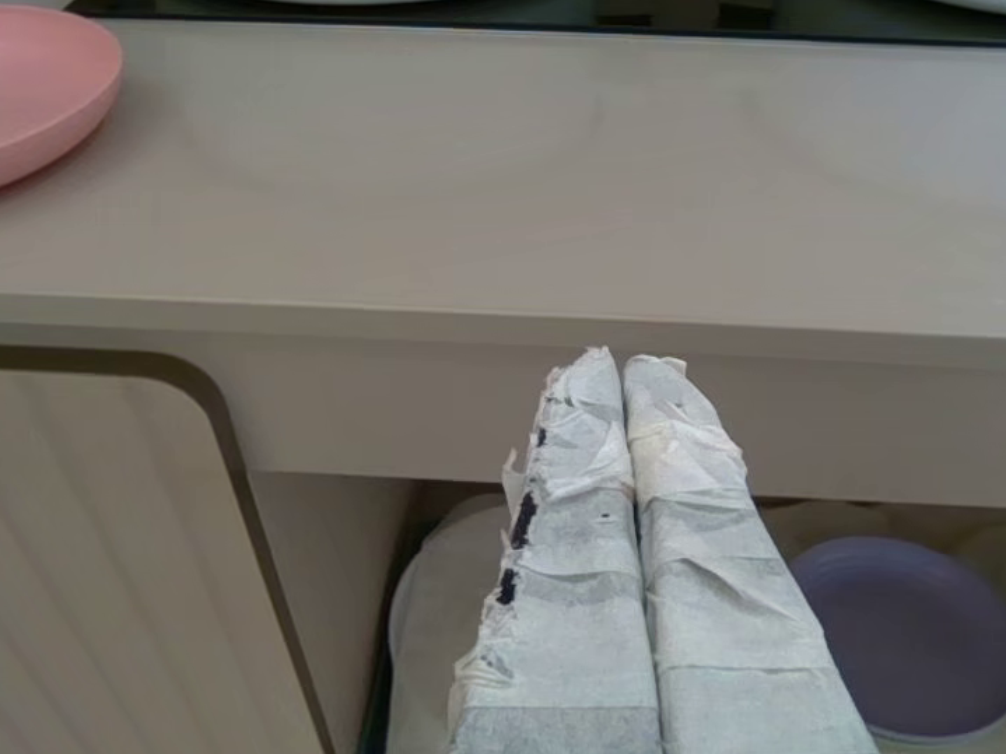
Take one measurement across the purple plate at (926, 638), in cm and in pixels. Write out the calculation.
Physical size ≈ 17.3 cm
Opposite edges: (877, 536), (971, 731)
Size in the image = √((971 − 877)² + (731 − 536)²) = 216 px
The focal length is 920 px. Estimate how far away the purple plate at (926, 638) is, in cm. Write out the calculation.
Depth = focal length × physical size / size in the image = 920 × 17.3 / 216 = 73.7 cm
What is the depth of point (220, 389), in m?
0.38
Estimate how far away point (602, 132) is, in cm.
43.9
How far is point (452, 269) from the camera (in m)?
0.35
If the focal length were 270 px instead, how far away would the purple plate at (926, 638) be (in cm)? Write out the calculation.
Depth = focal length × physical size / size in the image = 270 × 17.3 / 216 = 21.6 cm
